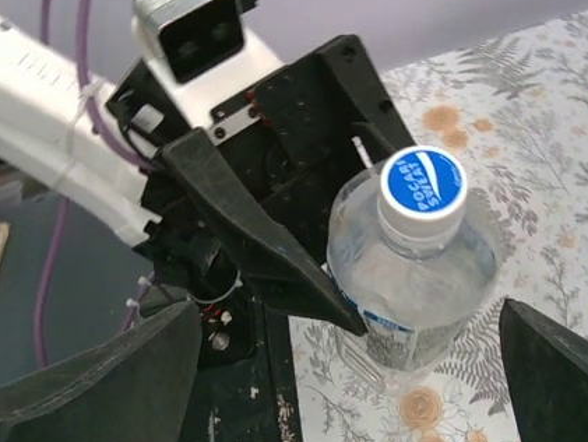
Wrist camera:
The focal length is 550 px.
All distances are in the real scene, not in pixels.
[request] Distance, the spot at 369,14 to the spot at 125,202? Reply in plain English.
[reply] I get 44.5 cm.
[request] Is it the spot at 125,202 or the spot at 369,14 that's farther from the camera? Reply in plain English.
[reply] The spot at 369,14 is the more distant one.
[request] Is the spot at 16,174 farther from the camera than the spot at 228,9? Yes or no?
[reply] yes
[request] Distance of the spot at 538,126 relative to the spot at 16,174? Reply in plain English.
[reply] Close to 76.6 cm.
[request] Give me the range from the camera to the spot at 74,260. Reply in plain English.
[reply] It's 74.0 cm away.
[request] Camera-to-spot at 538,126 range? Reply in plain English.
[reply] Estimated at 62.5 cm.
